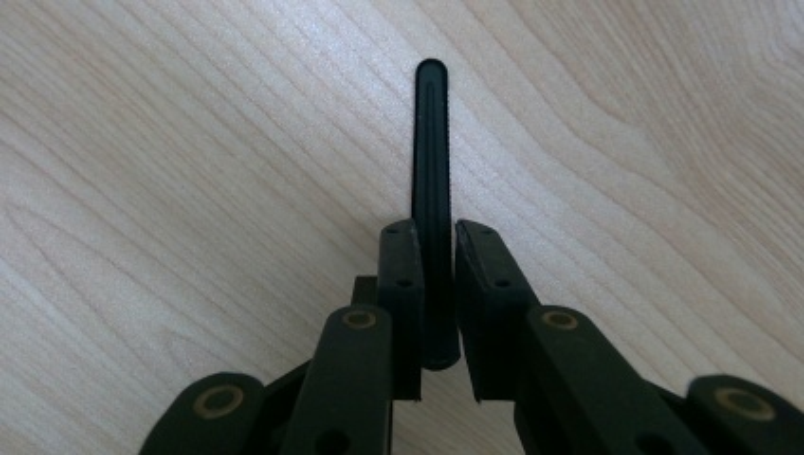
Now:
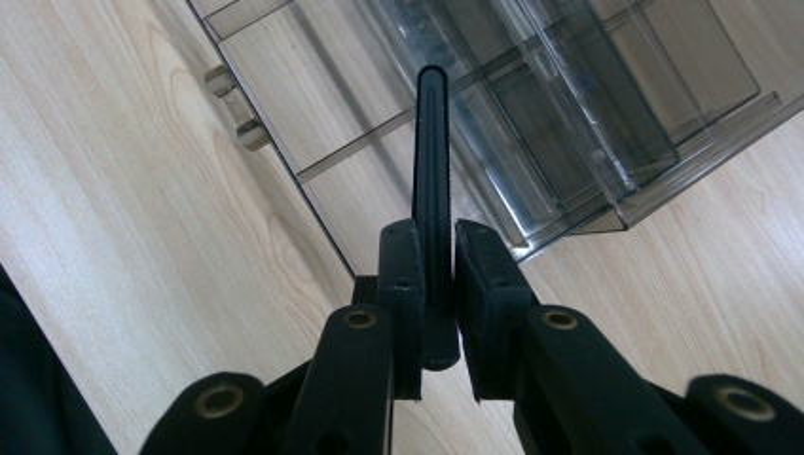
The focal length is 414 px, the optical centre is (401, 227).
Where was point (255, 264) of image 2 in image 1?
out of view
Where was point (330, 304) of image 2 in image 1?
out of view
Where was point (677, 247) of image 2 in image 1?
out of view
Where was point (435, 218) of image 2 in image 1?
on the gripper
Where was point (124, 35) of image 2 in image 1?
out of view
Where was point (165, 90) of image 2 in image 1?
out of view
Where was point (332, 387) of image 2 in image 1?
on the gripper
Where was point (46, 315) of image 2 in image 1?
out of view
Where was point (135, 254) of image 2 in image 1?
out of view
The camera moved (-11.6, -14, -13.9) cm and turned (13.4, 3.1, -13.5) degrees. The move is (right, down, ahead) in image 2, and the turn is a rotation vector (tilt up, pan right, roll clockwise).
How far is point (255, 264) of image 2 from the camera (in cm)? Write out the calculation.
Match in image 1: out of view, so can't triangulate
Depth by eye ~ 23.3 cm
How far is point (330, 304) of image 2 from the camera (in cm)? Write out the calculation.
Match in image 1: out of view, so can't triangulate
Depth by eye ~ 23.7 cm
